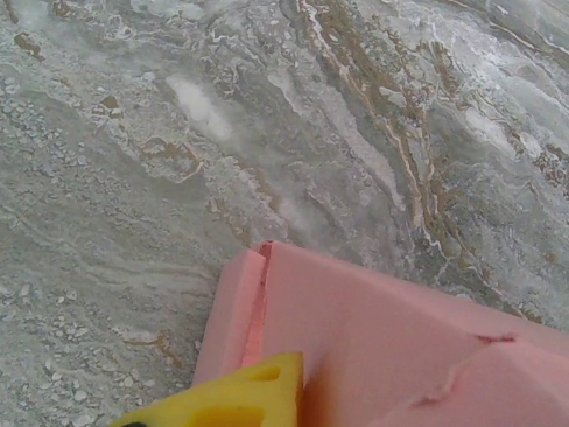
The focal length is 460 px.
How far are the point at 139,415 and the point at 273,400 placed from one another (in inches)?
0.77

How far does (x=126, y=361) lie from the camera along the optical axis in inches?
6.24

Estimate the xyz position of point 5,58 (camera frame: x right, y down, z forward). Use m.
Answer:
(-0.099, -0.055, 0.166)

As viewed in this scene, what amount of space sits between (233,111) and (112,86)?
4.7cm

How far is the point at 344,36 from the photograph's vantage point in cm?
22.2

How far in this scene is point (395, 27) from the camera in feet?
0.775

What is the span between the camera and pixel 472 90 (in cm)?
24.6

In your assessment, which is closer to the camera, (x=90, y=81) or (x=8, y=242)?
(x=8, y=242)

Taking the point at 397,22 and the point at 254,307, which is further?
the point at 397,22

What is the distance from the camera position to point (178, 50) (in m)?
0.190

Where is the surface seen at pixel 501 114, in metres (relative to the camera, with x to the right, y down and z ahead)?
(0.123, -0.056, 0.251)

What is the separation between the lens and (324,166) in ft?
0.664

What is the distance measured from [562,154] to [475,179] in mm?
75

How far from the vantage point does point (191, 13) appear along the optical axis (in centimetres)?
19.6

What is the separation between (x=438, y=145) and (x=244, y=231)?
0.372ft

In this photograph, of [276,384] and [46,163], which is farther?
[46,163]

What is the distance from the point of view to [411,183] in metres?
0.217

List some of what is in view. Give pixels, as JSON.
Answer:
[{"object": "box", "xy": [401, 335]}]
